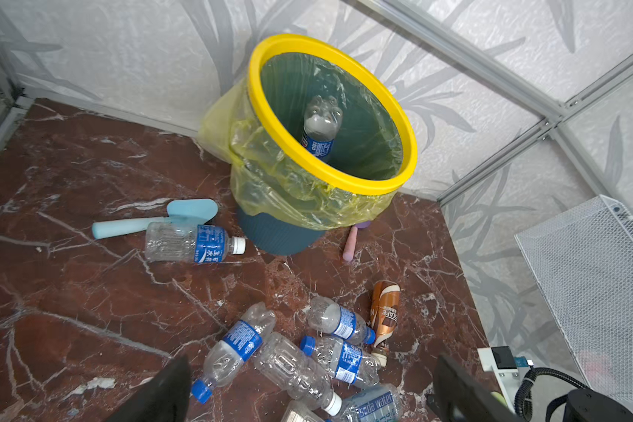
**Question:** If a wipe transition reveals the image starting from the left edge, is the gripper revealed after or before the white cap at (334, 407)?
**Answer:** before

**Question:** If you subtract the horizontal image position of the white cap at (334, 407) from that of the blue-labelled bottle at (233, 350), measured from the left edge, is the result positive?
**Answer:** no

